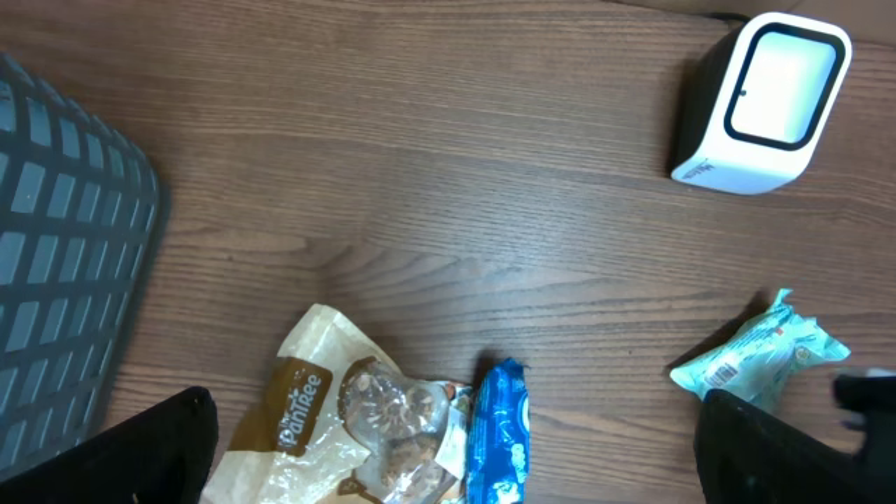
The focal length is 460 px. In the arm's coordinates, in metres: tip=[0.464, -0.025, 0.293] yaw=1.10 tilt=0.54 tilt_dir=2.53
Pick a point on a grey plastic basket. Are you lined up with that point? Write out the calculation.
Grey plastic basket: at (81, 195)
Spot straight below the gripper: (419, 318)
Offset right in the picture: about -0.205 m
Offset up in the picture: about 0.080 m
Picture right, in the arm's axes = (cos(yaw), sin(yaw)) = (cos(1.10), sin(1.10)) = (0.454, 0.891)
Picture up, in the arm's axes = (-sin(yaw), cos(yaw)) = (-0.891, 0.454)
Move = offset right * picture right + offset up * picture up = -0.205 * (0.454, 0.891) + 0.080 * (-0.891, 0.454) = (-0.164, -0.146) m
Goal = tip + move = (0.464, -0.025) + (-0.164, -0.146) = (0.300, -0.171) m
Length of the move = sqrt((-0.164)^2 + (-0.146)^2) = 0.220 m
Lined up (within 0.02 m)? 0.220 >= 0.02, so no
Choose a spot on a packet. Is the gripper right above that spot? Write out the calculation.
Packet: at (779, 345)
Spot straight below the gripper: (419, 318)
Offset right in the picture: about 0.302 m
Offset up in the picture: about -0.019 m
Picture right, in the arm's axes = (cos(yaw), sin(yaw)) = (cos(1.10), sin(1.10)) = (0.454, 0.891)
Picture up, in the arm's axes = (-sin(yaw), cos(yaw)) = (-0.891, 0.454)
Move = offset right * picture right + offset up * picture up = 0.302 * (0.454, 0.891) + (-0.019) * (-0.891, 0.454) = (0.154, 0.260) m
Goal = tip + move = (0.464, -0.025) + (0.154, 0.260) = (0.618, 0.235) m
Length of the move = sqrt(0.154^2 + 0.260^2) = 0.302 m
Lined up (within 0.02 m)? 0.302 >= 0.02, so no
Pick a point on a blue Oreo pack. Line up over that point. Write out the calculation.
Blue Oreo pack: at (499, 431)
Spot straight below the gripper: (419, 318)
Offset right in the picture: about 0.062 m
Offset up in the picture: about -0.084 m
Picture right, in the arm's axes = (cos(yaw), sin(yaw)) = (cos(1.10), sin(1.10)) = (0.454, 0.891)
Picture up, in the arm's axes = (-sin(yaw), cos(yaw)) = (-0.891, 0.454)
Move = offset right * picture right + offset up * picture up = 0.062 * (0.454, 0.891) + (-0.084) * (-0.891, 0.454) = (0.103, 0.017) m
Goal = tip + move = (0.464, -0.025) + (0.103, 0.017) = (0.567, -0.008) m
Length of the move = sqrt(0.103^2 + 0.017^2) = 0.104 m
Lined up already (within 0.02 m)? 0.104 >= 0.02, so no
